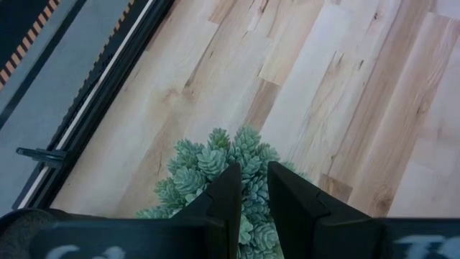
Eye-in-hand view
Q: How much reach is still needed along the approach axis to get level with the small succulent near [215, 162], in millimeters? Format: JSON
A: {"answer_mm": 63}
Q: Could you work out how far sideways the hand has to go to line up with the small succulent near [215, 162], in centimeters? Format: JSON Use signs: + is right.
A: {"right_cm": -2.3}
